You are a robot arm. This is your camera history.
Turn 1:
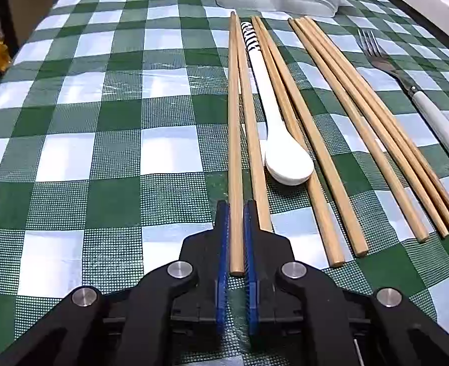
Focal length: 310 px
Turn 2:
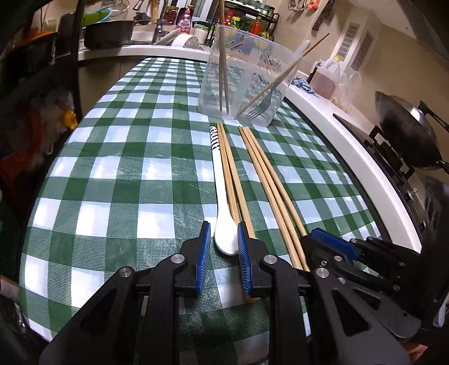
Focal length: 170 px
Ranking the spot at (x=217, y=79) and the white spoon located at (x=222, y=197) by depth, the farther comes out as the spot at (x=217, y=79).
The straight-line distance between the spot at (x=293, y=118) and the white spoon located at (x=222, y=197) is 36.2 cm.
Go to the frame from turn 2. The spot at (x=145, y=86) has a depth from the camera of 30.1 cm.
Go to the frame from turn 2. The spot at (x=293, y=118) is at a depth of 41.4 cm.
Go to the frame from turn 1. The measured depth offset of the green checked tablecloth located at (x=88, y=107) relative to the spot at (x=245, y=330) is 6.6 cm.
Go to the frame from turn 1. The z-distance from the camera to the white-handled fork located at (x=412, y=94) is 21.1 cm.
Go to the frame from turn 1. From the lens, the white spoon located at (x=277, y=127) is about 16.8 cm away.
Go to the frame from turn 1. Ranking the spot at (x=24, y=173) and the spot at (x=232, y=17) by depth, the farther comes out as the spot at (x=232, y=17).
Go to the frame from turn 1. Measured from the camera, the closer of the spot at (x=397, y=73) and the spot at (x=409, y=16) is the spot at (x=397, y=73).
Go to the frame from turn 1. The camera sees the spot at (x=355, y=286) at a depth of 11.9 cm.
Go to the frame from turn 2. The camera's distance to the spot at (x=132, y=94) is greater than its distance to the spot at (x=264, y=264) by 19.1 cm.
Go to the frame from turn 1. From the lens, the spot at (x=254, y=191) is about 14.6 cm away.
